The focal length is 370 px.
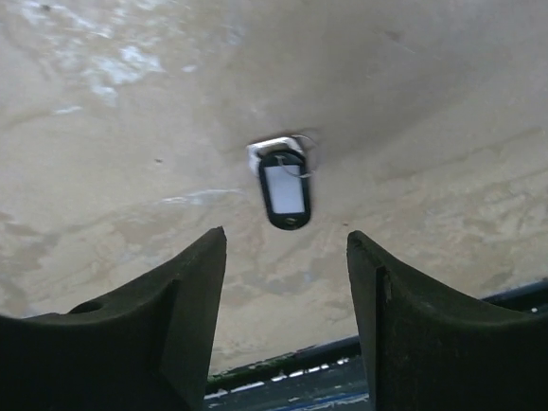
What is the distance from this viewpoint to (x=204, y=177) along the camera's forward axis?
17.0cm

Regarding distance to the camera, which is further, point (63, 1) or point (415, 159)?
point (415, 159)

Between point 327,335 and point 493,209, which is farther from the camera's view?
point 327,335

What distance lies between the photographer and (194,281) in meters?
0.103

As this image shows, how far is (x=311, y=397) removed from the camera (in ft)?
1.112

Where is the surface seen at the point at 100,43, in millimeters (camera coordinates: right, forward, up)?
(-60, 129, 56)

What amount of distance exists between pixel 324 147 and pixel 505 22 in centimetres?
7.7

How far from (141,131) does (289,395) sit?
286 mm

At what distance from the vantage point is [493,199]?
176 millimetres

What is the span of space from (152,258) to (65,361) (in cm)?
16.5

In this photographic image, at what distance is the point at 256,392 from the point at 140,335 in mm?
307

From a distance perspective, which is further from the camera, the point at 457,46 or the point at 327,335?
the point at 327,335

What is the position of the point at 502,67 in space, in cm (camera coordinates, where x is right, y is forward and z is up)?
(8.4, 13.2, 5.1)

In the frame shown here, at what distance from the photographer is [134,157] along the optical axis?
0.163 m

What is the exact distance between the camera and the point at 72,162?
165 millimetres

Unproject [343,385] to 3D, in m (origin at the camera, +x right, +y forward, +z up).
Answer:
(0.061, 0.323, -0.158)

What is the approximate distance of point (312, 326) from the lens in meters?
0.261

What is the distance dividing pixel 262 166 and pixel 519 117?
0.353 feet

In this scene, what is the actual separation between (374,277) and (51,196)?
0.510 feet

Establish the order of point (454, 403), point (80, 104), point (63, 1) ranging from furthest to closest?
point (80, 104) → point (63, 1) → point (454, 403)

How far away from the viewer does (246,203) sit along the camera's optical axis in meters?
0.180

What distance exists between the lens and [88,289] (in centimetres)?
23.1

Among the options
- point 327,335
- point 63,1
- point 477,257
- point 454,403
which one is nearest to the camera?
point 454,403
